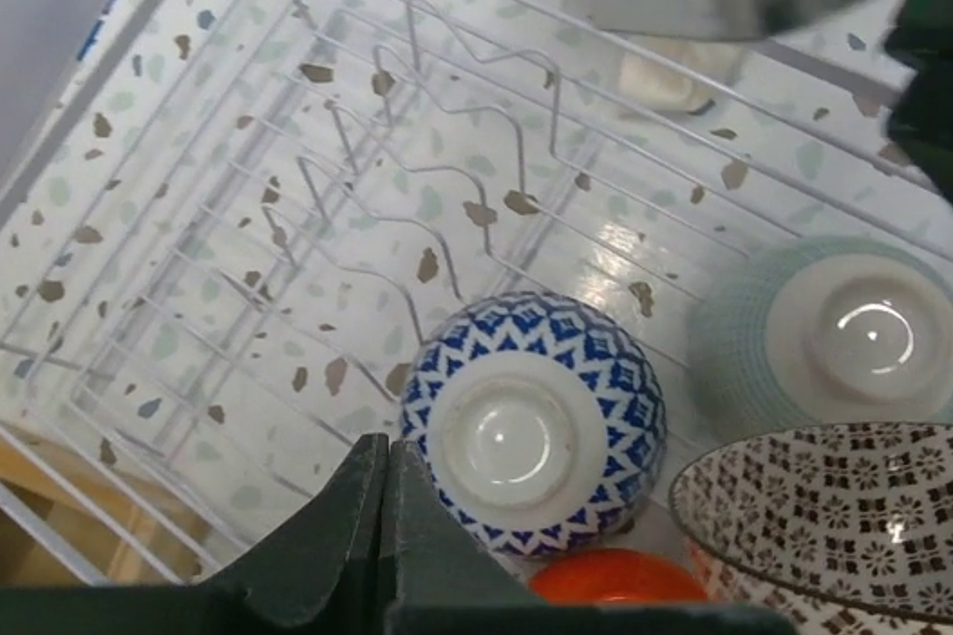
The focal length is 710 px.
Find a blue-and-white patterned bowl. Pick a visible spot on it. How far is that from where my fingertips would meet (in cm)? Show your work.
Where the fingertips would meet: pixel (390, 455), depth ≈ 14.8 cm
Blue-and-white patterned bowl: pixel (532, 400), depth ≈ 26.2 cm
Forward = object depth - fingertip depth = 26.2 - 14.8 = 11.4 cm
Right of the fingertips ≈ 4.6 cm
Down from the fingertips ≈ -0.1 cm
Distance = sqrt(forward^2 + right^2 + down^2) = sqrt(11.4^2 + 4.6^2 + (-0.1)^2) = 12.3 cm
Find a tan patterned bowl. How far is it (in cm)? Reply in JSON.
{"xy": [858, 530], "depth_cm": 21.4}
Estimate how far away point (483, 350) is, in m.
0.274
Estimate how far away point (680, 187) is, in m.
0.363
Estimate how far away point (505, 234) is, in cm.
37.8
